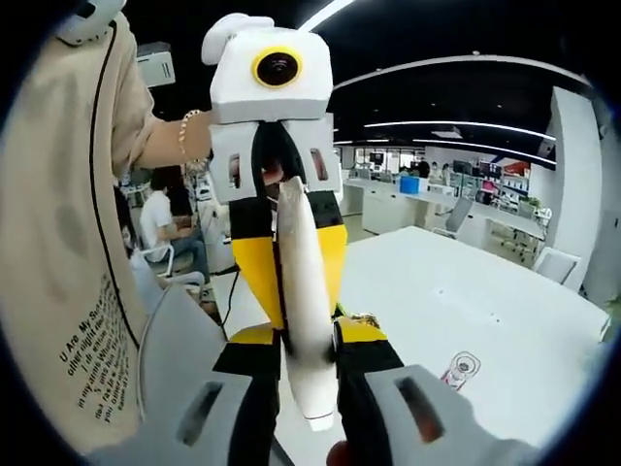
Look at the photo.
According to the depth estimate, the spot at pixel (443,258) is 74 cm from the camera.
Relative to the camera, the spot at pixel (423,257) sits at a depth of 76 cm.
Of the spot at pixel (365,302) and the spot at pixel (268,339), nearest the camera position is the spot at pixel (268,339).
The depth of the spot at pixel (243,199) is 10 cm.
